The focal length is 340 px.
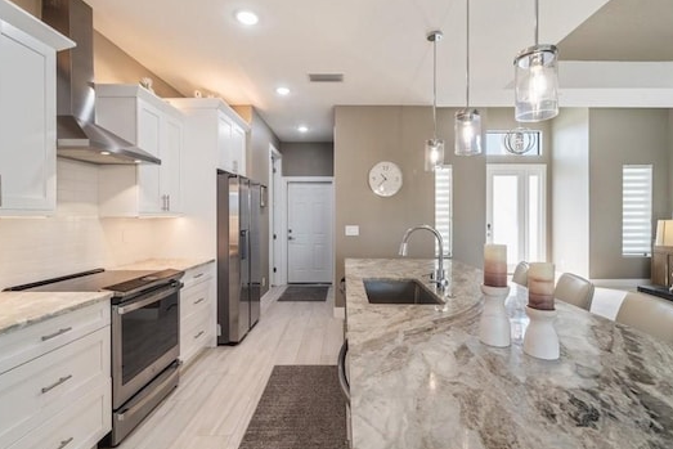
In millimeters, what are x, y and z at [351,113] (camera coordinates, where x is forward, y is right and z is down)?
(4571, 215, -1501)

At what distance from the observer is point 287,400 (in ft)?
8.07

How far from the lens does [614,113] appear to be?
6.05 m

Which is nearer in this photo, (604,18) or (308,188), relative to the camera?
(604,18)

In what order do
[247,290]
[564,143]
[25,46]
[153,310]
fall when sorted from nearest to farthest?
[25,46]
[153,310]
[247,290]
[564,143]

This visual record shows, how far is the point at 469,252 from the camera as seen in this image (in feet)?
15.1

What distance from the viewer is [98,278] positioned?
7.91ft

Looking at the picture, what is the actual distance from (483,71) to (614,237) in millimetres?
4728

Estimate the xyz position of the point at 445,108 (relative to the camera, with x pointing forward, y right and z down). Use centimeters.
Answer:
(459, 150, -158)

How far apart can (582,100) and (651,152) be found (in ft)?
9.90

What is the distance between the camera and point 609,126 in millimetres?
6036

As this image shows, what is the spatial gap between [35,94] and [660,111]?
8642 millimetres

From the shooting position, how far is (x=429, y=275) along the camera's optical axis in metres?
2.46

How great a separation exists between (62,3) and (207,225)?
78.7 inches

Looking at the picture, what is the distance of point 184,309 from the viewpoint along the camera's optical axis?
2923mm

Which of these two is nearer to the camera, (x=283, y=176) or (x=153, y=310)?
(x=153, y=310)

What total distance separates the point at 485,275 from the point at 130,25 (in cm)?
314

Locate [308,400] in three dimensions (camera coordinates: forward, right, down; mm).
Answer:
(2462, -206, 1303)

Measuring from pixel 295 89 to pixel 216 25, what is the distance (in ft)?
4.58

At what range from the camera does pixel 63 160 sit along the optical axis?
2447 millimetres

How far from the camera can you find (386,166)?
4.55 metres

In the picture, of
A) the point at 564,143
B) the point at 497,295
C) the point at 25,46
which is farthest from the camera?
the point at 564,143

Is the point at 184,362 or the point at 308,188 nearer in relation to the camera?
the point at 184,362
